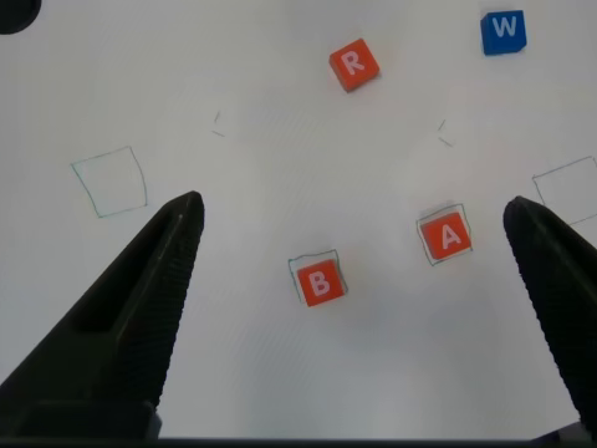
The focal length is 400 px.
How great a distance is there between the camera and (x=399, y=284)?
32.5cm

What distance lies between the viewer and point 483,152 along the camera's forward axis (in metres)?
0.33

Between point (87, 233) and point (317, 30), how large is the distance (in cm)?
24.9

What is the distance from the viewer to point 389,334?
1.061 ft

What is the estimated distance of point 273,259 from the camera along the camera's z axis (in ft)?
1.07

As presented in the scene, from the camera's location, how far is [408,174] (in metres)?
0.33

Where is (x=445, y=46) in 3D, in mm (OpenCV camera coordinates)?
(124, -149, 329)

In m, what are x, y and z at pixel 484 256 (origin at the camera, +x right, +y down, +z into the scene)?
(0.154, 0.027, 0.324)

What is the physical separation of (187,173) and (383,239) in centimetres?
16.8

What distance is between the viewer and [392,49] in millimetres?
329

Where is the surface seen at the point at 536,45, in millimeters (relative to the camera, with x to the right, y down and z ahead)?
(203, -152, 329)

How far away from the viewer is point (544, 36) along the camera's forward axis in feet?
1.08

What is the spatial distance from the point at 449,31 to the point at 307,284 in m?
0.24

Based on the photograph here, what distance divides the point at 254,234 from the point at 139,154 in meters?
0.11

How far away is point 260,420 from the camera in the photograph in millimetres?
322

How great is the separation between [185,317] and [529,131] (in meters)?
0.32

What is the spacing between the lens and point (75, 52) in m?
0.33

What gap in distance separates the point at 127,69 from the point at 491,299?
1.157 ft
